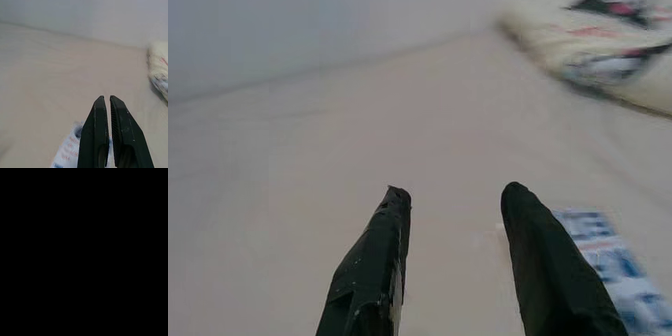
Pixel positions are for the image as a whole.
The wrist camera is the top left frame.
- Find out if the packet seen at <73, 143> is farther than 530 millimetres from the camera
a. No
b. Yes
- a.
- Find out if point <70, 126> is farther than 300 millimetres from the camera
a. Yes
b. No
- a.
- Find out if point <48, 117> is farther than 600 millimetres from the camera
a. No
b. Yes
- a.
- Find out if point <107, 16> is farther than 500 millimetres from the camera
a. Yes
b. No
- a.
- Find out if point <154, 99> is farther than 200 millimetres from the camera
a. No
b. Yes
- b.
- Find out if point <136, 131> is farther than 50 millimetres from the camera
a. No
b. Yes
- b.
